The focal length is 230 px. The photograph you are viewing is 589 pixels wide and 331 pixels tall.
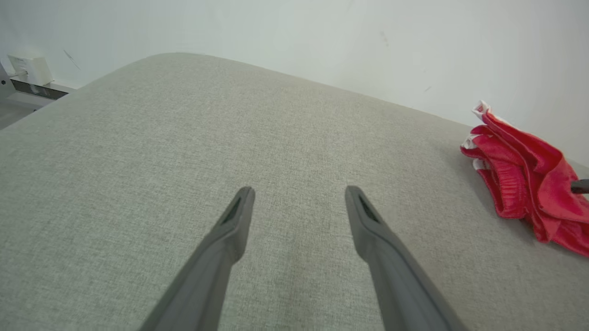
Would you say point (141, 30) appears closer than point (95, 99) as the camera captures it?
No

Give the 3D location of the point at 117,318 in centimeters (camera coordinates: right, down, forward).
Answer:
(-8.7, 7.6, 10.8)

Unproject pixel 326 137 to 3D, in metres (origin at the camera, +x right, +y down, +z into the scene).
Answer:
(0.035, -0.031, 0.248)

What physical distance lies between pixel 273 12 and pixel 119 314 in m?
0.576

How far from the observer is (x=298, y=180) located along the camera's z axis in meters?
0.196

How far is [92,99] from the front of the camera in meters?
0.240

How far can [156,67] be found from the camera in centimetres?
32.7

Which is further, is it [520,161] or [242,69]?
[242,69]

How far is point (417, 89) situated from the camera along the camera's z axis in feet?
1.865

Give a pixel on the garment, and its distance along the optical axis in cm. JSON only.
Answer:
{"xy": [530, 178], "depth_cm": 18.9}

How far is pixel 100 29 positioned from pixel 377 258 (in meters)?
0.870

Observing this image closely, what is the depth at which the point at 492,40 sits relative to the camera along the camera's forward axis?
48.0 centimetres

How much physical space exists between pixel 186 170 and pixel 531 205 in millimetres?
297

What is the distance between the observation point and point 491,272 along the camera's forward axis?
174 millimetres

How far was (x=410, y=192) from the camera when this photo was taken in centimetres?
21.1

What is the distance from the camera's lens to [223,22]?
52.5 centimetres

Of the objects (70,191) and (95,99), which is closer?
(70,191)

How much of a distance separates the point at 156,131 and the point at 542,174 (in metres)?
0.346
